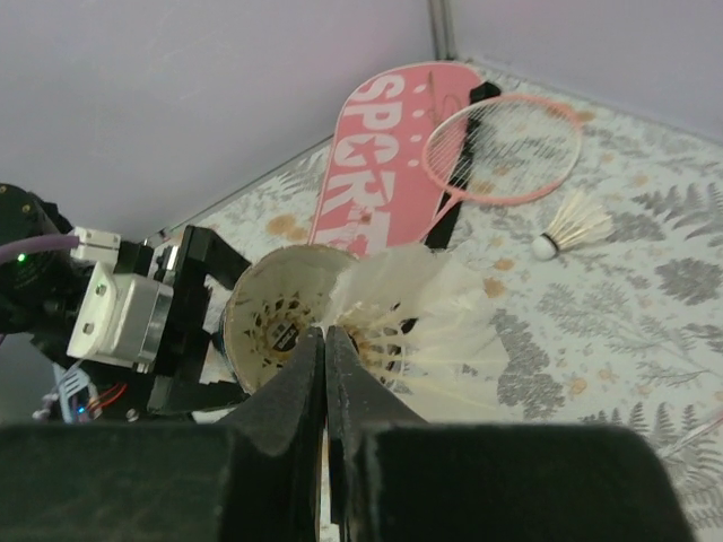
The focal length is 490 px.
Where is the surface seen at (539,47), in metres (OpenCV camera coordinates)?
(0.283, -0.356, 0.800)

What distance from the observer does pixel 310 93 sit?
879mm

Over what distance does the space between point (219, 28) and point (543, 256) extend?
57.6 centimetres

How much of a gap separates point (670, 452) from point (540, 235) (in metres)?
0.246

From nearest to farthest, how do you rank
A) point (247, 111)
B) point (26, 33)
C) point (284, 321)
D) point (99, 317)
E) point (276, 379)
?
point (276, 379)
point (284, 321)
point (99, 317)
point (26, 33)
point (247, 111)

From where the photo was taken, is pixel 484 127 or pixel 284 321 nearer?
pixel 284 321

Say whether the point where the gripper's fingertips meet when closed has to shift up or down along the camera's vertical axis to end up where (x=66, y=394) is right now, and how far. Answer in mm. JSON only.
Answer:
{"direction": "down", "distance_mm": 136}

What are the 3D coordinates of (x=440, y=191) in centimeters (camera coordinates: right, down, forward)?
(10.4, -10.6, 66.3)

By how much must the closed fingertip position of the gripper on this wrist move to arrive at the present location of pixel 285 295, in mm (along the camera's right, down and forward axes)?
(-19, -10, 43)

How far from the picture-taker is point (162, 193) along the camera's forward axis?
2.700ft

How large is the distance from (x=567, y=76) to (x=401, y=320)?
75.1cm

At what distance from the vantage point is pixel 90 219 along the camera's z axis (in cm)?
77.7

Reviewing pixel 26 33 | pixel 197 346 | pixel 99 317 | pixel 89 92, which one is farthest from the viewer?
pixel 89 92

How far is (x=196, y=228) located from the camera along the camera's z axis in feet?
0.986

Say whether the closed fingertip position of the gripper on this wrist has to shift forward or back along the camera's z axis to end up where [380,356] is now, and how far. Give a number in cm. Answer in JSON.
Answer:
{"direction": "forward", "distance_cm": 2.3}

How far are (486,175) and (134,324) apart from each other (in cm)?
56.0

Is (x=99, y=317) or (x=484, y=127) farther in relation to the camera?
(x=484, y=127)

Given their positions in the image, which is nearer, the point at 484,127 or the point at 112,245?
the point at 112,245

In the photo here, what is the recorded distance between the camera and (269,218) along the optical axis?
2.416ft

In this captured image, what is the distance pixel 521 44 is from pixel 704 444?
66.3 cm

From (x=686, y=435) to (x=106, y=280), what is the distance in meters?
0.448

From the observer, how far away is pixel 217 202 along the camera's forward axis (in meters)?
0.866

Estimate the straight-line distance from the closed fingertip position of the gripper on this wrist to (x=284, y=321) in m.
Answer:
0.048

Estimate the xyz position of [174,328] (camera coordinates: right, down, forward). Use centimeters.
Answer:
(-11.9, 3.6, 30.2)

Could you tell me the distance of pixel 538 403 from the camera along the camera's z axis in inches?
17.96

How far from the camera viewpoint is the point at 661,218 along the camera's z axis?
571 millimetres

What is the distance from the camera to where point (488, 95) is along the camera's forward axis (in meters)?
0.777
